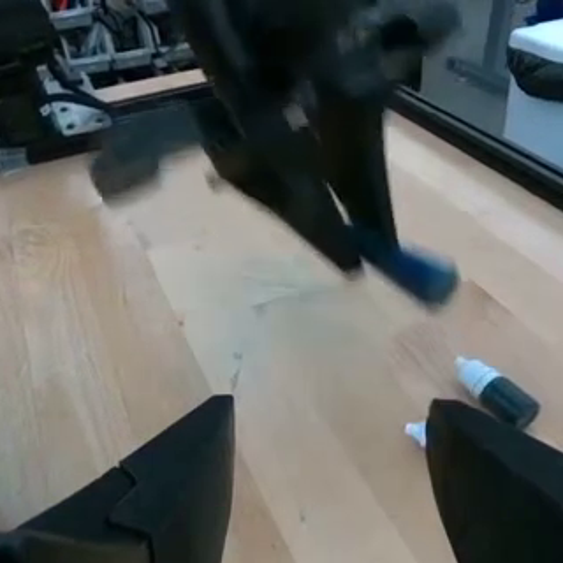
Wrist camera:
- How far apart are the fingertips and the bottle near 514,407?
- Approximately 7.9 in.
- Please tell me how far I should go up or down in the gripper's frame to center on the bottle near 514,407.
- Down by 3.2 in.
